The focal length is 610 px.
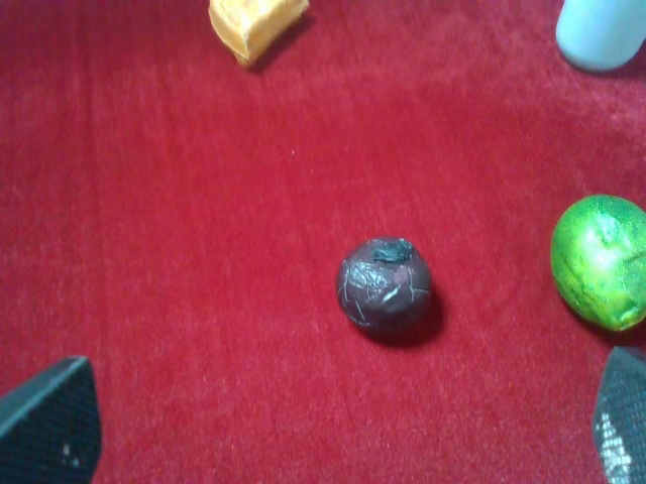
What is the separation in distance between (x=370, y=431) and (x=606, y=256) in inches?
6.81

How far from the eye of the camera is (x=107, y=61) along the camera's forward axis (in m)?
0.546

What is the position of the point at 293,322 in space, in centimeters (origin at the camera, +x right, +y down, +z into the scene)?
(-1.9, 5.7, 41.2)

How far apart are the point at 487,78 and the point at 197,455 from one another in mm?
369

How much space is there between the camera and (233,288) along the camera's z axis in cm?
42.9

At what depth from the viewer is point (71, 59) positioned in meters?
0.550

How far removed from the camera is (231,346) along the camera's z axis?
1.331ft

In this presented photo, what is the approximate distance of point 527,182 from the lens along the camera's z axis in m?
0.462

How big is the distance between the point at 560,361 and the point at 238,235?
0.234 metres

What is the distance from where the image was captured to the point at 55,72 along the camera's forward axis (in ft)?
1.782

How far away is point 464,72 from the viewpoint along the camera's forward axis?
0.520 metres

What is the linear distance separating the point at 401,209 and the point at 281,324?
12.5cm

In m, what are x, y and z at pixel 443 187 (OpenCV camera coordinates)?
(0.092, -0.038, 0.463)

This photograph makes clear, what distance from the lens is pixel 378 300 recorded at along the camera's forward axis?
367mm

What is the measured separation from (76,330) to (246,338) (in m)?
0.116

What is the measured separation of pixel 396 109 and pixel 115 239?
0.796 feet

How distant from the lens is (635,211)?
37.1 cm

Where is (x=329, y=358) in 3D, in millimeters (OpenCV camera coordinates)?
(5, 78, 396)
